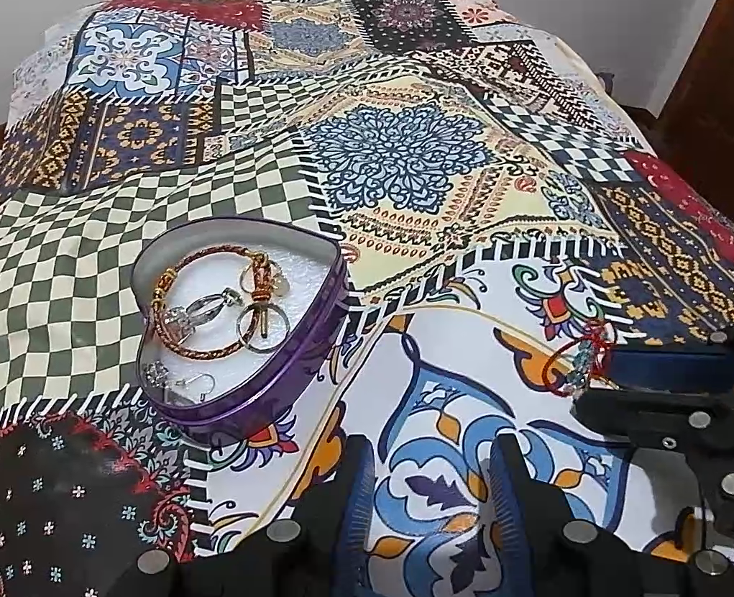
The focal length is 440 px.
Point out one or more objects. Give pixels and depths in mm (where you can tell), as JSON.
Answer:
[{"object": "purple heart-shaped tin", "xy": [261, 406], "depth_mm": 163}, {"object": "braided bracelet", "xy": [206, 354]}, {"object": "patchwork cloth", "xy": [405, 162], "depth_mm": 276}]

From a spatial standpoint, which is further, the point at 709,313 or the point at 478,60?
the point at 478,60

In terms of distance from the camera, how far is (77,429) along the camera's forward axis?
16.3 cm

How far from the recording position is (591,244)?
211mm

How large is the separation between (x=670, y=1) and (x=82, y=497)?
87.65 inches

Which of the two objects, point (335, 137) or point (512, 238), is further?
point (335, 137)

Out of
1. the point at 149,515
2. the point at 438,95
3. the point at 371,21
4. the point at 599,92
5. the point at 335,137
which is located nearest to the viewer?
the point at 149,515

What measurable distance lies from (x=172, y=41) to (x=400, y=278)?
0.413 meters

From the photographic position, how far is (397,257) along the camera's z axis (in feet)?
0.729

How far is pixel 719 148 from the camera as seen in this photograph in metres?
1.312

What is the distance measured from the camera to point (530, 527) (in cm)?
7.1

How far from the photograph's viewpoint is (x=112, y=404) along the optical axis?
6.95 inches

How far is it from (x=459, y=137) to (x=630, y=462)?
0.225 meters

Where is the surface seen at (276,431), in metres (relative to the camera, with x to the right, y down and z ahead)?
(-0.038, 0.052, 0.170)

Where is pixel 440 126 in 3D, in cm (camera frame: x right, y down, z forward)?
(4.8, -12.2, 29.2)

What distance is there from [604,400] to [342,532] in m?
0.101

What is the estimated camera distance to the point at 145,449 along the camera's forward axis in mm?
165

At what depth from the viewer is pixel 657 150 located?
1.699 m
